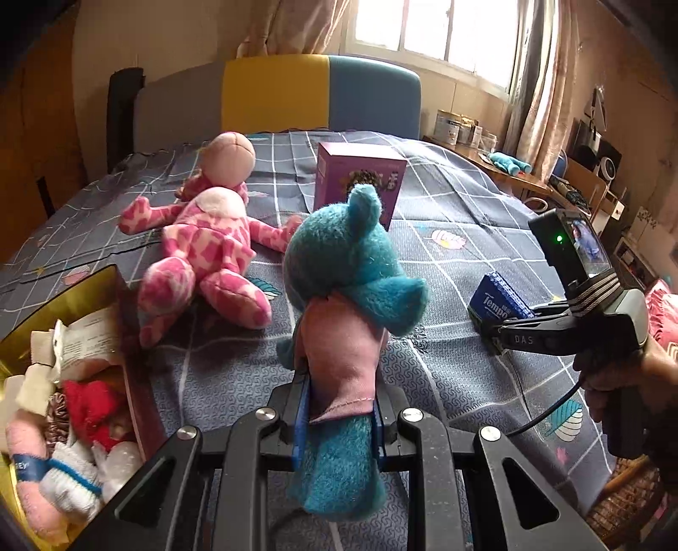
Measured from the camera, the spot at <162, 431> is 14 cm away.
As for the spot at <274, 330> and the spot at <379, 161>, the farther away is the spot at <379, 161>.
The estimated depth of the spot at <458, 96> from the camera is 98 cm.
A string stretched from the spot at <162, 431> to the spot at <458, 96> would measure 164 cm.
The range from the camera to the spot at <225, 116> is 67 cm.
A straight line from the spot at <379, 161> to the spot at <274, 330> would be 23 cm long.
